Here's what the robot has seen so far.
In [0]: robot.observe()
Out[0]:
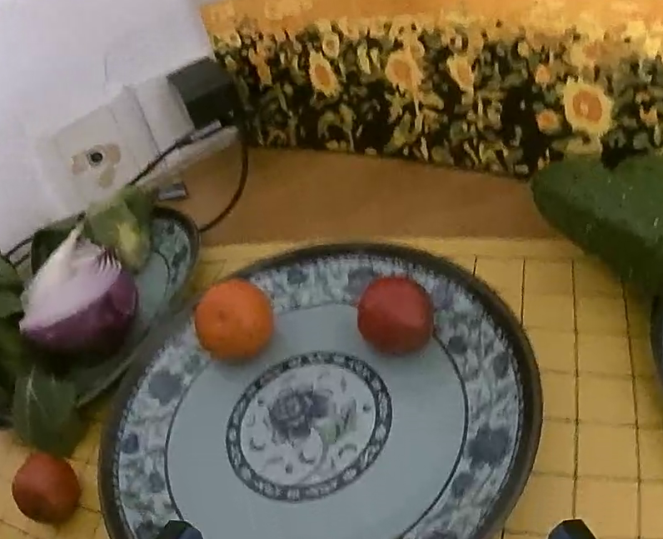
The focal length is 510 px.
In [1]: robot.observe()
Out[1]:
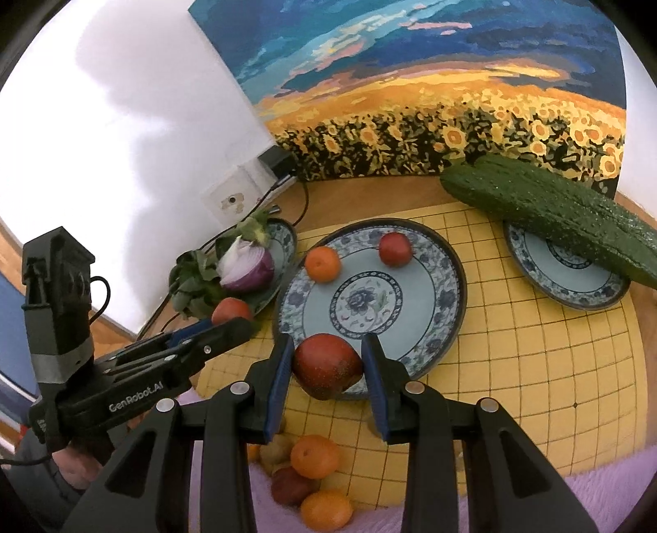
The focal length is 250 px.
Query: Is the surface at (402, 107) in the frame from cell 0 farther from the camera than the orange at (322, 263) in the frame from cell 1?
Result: yes
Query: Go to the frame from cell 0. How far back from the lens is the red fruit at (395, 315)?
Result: 19 cm
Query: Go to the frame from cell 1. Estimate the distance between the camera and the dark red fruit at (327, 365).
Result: 10 cm
